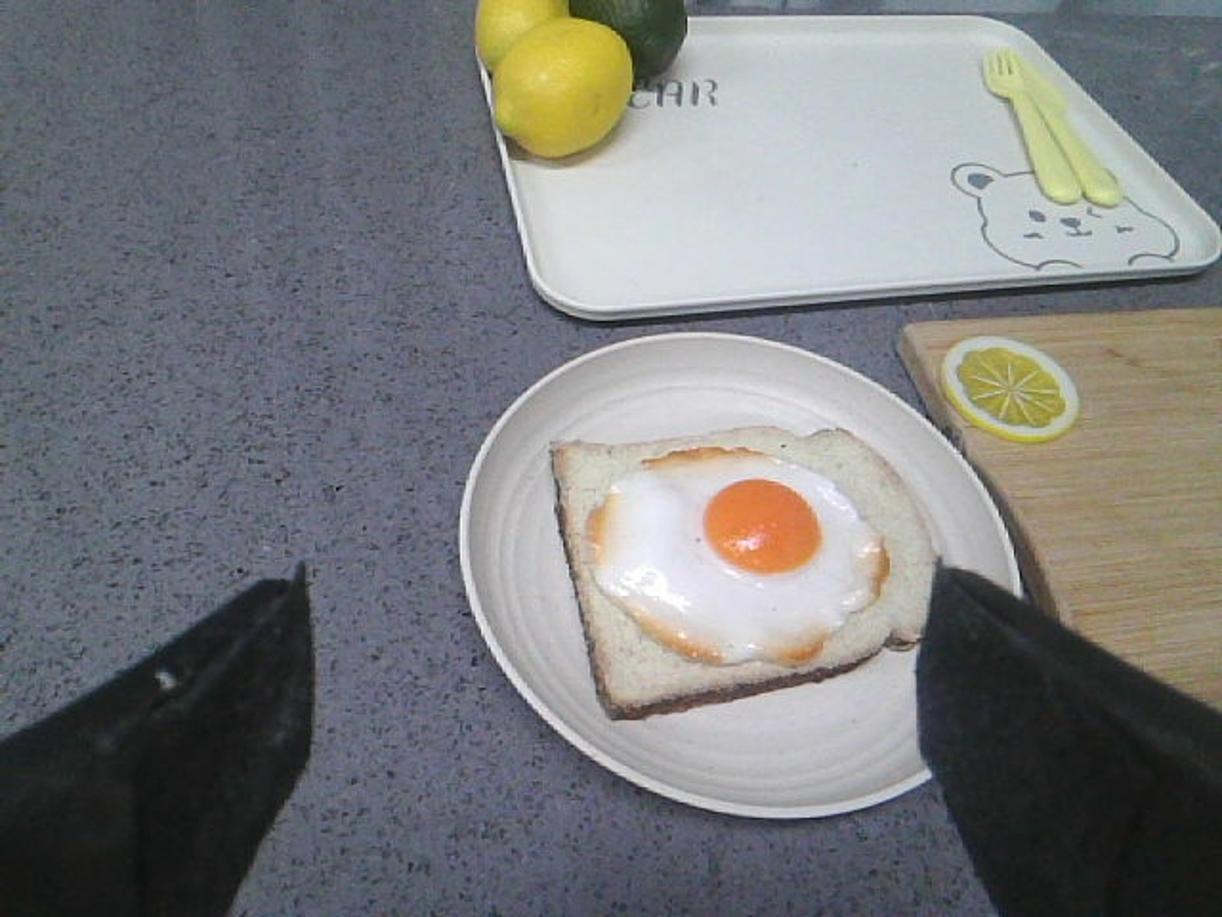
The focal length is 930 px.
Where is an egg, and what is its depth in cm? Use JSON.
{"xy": [736, 553], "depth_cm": 32.5}
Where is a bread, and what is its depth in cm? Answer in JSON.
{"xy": [642, 679], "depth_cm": 30.0}
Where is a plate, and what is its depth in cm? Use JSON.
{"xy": [812, 749], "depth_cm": 30.6}
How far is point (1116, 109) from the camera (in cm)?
61.8
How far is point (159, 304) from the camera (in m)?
0.411
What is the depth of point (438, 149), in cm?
50.8
